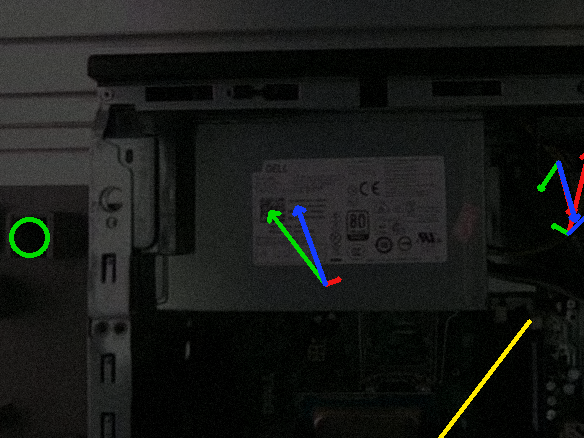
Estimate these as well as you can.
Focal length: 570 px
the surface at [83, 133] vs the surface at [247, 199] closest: The surface at [247, 199].
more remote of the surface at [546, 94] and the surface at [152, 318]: The surface at [152, 318].
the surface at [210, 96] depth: 8.8 inches.
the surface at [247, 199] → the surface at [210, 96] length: 1.7 inches.
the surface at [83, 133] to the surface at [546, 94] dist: 12.3 inches.
